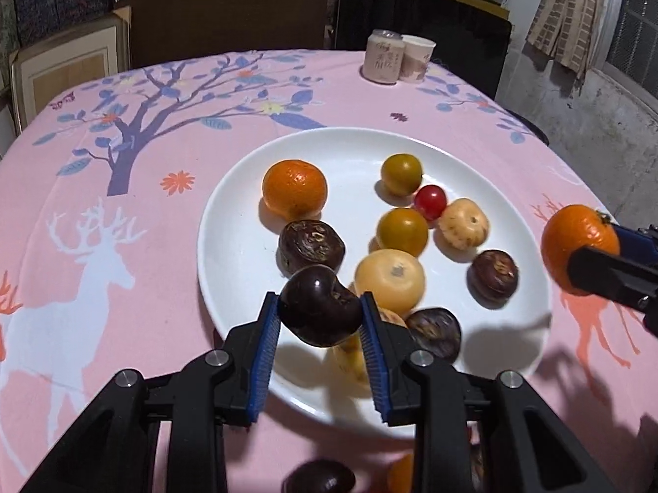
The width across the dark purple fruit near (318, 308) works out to thirty-two millimetres.
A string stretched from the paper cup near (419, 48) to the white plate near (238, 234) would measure four hundred seventy millimetres.
